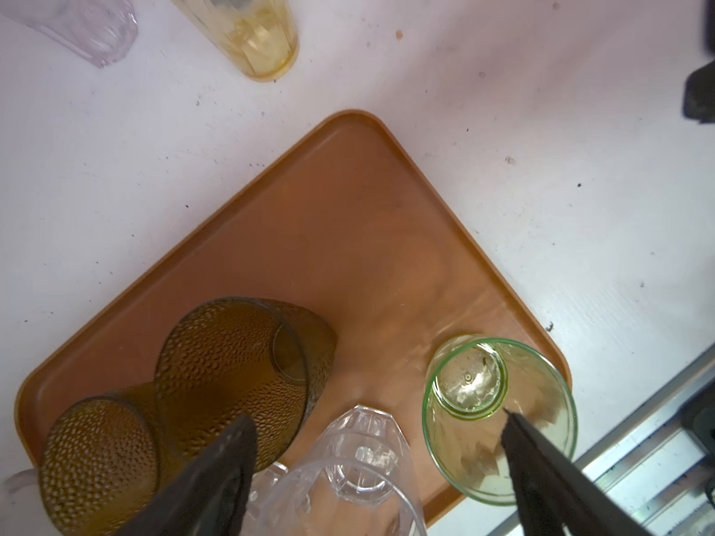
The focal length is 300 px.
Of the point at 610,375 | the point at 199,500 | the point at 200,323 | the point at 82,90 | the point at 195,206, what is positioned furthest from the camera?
the point at 82,90

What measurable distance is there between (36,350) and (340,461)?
1.023ft

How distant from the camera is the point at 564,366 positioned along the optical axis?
201 mm

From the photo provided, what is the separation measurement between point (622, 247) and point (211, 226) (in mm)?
320

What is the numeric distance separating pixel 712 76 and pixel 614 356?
0.567 feet

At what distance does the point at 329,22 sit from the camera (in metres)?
0.259

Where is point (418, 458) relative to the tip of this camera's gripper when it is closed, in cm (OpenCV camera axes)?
(4.0, 8.2, 12.7)

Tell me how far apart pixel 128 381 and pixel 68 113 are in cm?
24.0

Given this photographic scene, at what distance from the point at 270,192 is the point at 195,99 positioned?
111mm

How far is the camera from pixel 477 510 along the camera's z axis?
21.4 centimetres

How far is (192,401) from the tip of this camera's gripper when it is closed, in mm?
117

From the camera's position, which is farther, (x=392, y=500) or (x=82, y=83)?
(x=82, y=83)

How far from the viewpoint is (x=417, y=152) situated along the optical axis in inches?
9.36

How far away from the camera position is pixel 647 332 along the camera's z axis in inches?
7.90

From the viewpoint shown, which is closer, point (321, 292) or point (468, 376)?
point (468, 376)

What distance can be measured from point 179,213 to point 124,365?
0.420 ft

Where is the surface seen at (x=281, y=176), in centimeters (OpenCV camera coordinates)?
(-6.2, -7.1, 25.4)

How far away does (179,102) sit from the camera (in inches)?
11.03

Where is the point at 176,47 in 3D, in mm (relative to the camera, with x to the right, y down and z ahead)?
(-164, -189, 284)

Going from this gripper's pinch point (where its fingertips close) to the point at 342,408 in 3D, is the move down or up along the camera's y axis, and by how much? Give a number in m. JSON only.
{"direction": "down", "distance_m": 0.051}

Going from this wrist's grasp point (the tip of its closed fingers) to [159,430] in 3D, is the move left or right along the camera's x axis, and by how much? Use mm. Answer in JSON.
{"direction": "left", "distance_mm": 113}

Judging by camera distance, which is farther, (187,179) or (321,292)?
(187,179)

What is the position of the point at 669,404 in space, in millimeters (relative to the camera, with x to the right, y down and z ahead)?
(218, 89, 195)

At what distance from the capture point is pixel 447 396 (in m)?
0.216

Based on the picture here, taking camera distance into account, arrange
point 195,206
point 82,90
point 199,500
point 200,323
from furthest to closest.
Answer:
point 82,90, point 195,206, point 200,323, point 199,500

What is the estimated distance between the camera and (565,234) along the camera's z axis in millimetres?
214

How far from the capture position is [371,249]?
0.237 metres
